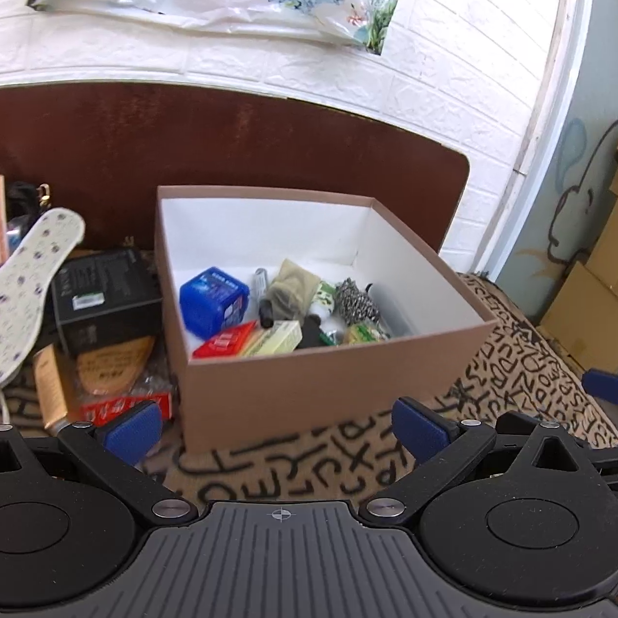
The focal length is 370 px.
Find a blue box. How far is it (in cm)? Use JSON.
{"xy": [214, 301], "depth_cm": 35.3}
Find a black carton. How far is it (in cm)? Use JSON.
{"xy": [106, 296], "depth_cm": 31.1}
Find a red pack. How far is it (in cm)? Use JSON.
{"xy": [225, 341], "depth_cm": 34.5}
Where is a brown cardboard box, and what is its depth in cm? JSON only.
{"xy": [312, 388], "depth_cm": 26.7}
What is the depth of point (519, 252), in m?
0.812
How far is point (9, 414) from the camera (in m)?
0.247
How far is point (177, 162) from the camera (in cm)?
40.9
